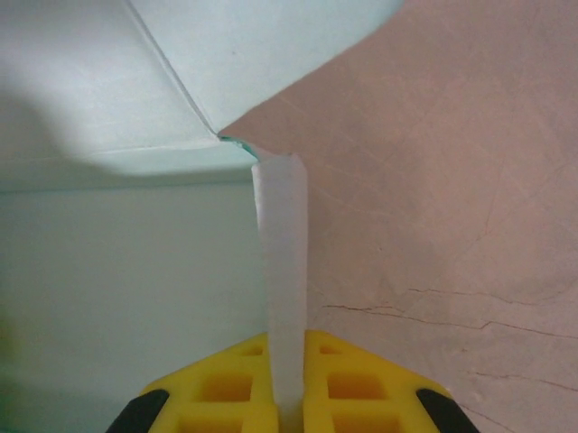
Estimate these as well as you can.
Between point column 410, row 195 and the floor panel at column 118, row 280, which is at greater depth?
The floor panel at column 118, row 280.
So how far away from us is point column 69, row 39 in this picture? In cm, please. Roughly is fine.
13 cm.
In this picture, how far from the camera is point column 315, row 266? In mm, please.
120 mm.
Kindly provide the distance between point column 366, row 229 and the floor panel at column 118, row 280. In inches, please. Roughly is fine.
4 in.
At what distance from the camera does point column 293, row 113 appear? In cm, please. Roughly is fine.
12 cm.
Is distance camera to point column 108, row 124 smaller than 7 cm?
No.
